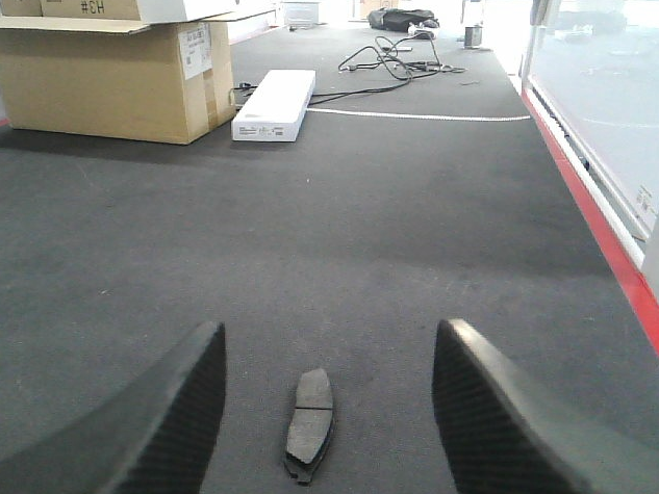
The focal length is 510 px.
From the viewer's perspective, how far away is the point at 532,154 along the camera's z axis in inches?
41.14

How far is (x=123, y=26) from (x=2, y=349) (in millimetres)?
669

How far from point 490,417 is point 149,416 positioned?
0.180 ft

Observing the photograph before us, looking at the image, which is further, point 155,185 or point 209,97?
point 209,97

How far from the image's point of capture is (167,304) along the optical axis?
0.60m

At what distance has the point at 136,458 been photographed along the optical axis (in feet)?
0.22

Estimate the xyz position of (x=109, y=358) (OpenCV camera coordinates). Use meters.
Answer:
(-0.218, 0.111, 0.519)

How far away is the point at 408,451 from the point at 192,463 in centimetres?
36.1

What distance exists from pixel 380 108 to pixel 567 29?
0.51 metres

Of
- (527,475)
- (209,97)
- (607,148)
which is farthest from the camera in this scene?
(209,97)

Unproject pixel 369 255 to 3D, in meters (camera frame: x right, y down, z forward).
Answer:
(0.054, 0.011, 0.696)

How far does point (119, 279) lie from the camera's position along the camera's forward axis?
2.118 feet

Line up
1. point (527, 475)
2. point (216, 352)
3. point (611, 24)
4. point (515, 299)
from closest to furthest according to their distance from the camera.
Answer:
point (527, 475)
point (216, 352)
point (515, 299)
point (611, 24)

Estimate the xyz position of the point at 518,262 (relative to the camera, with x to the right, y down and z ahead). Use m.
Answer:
(0.249, 0.020, 0.680)

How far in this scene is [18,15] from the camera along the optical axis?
1.12 meters

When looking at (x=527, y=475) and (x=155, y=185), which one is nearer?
(x=527, y=475)

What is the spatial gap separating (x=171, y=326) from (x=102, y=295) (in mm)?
113

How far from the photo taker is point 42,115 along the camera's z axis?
1.15m

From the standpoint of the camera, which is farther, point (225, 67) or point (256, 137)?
point (225, 67)

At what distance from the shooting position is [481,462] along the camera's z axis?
93 mm

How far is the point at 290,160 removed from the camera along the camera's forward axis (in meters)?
1.03

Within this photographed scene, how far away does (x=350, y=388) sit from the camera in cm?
48.3

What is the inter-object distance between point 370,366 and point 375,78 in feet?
4.59
